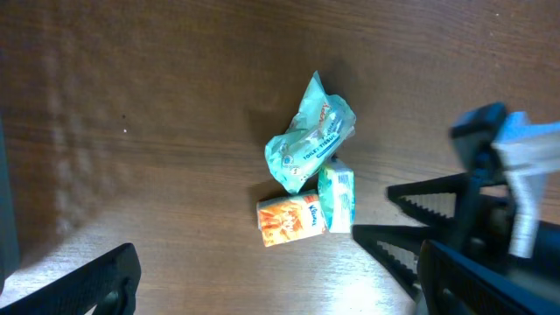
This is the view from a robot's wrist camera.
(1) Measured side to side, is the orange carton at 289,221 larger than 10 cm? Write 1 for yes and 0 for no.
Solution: 0
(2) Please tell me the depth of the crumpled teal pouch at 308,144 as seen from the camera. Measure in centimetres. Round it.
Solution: About 29 cm.
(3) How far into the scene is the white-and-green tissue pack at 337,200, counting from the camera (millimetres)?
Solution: About 305 mm.
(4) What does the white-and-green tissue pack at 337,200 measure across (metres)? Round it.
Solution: About 0.04 m.
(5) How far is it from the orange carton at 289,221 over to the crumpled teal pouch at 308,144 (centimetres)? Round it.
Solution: About 10 cm.
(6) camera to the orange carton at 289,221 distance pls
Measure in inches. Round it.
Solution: About 13 in.
